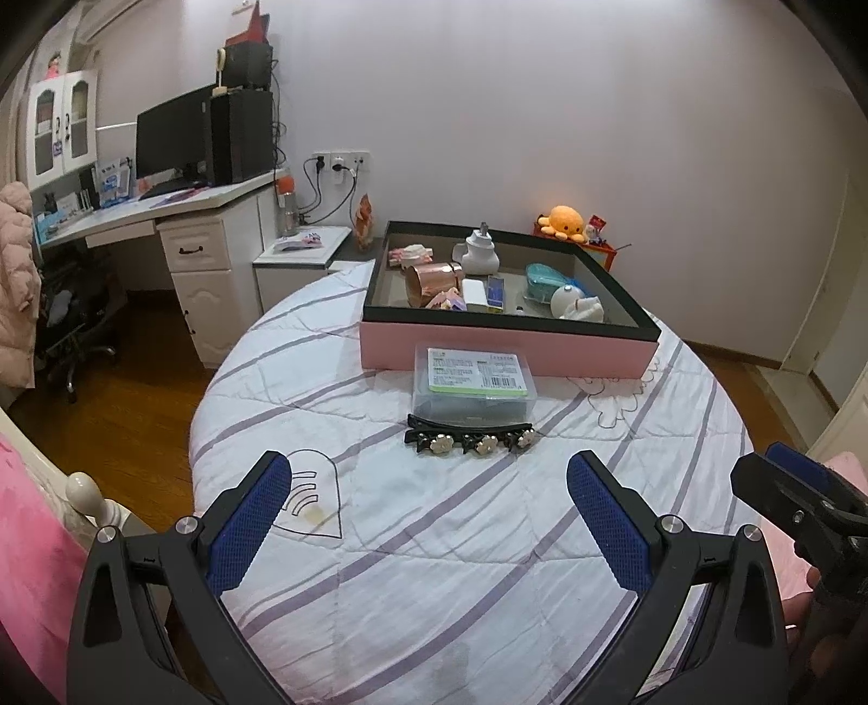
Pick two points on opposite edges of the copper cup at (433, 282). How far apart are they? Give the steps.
Physical size ≈ 6.2 cm
Edges: (406, 288), (463, 276)
Size in pixels = √((463 − 406)² + (288 − 276)²) = 58 px
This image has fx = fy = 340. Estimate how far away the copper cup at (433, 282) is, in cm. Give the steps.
Depth = focal length × physical size ÷ size in pixels = 340 × 6.2 ÷ 58 = 36.3 cm
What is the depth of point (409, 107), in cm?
106.2
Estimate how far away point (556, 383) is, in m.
0.287
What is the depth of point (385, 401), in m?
0.253
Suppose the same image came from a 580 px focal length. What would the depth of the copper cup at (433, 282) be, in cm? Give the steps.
Depth = focal length × physical size ÷ size in pixels = 580 × 6.2 ÷ 58 = 62.0 cm
